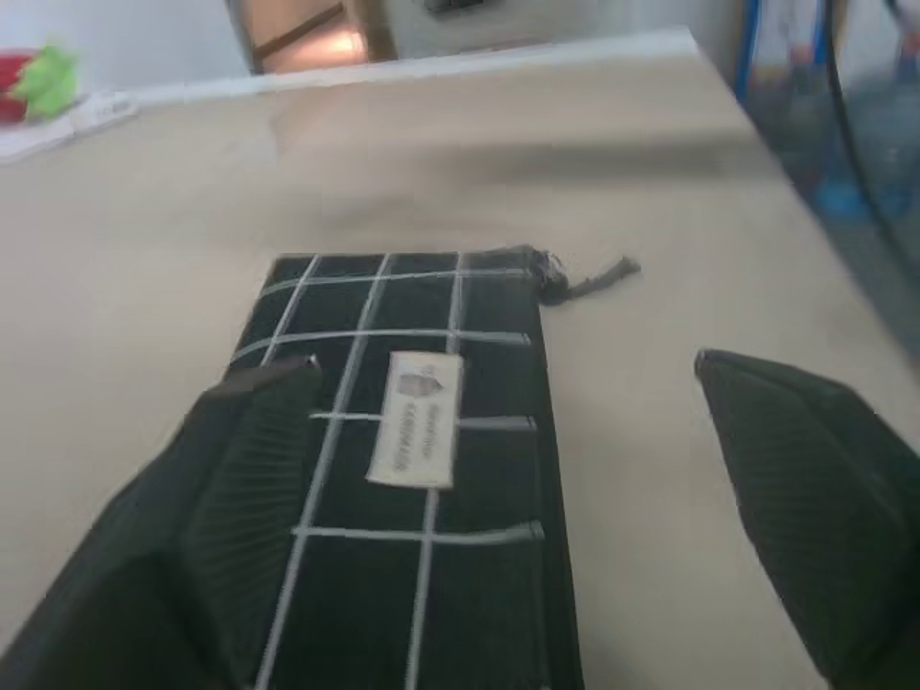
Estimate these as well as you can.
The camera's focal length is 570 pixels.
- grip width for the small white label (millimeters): 24
